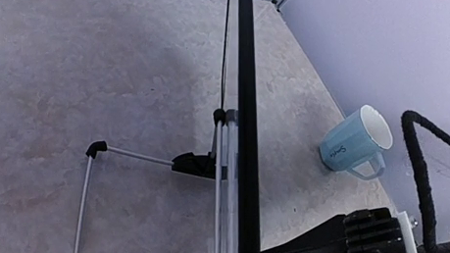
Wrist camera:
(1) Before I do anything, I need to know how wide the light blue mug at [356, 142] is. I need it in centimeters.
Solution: 11.5 cm
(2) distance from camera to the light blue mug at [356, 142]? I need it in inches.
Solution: 21.0 in
